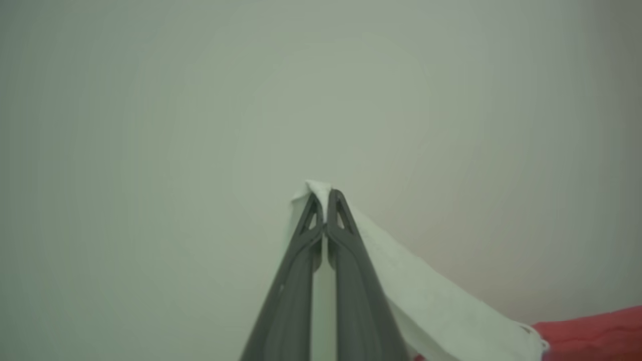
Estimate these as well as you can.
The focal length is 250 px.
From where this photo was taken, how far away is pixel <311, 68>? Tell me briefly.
It's about 345 mm away.

